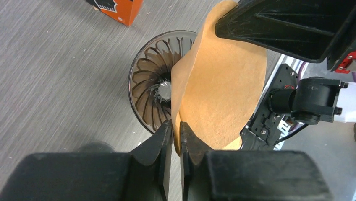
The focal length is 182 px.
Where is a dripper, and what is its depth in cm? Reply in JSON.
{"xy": [147, 88], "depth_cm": 19.6}
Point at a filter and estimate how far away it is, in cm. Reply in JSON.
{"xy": [222, 83], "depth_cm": 16.5}
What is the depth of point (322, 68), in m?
0.514
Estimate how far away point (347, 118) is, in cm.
30.3
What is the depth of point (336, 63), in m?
0.112
